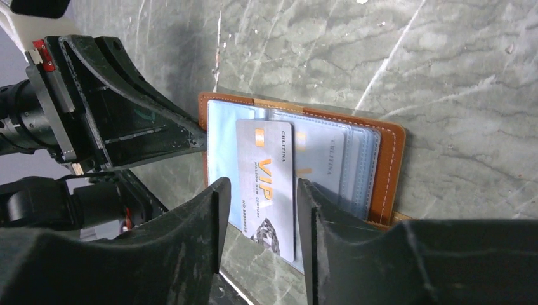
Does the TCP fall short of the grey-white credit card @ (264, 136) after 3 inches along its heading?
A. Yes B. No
B
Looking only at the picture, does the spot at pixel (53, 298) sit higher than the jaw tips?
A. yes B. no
B
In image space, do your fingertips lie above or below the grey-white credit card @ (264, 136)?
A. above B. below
B
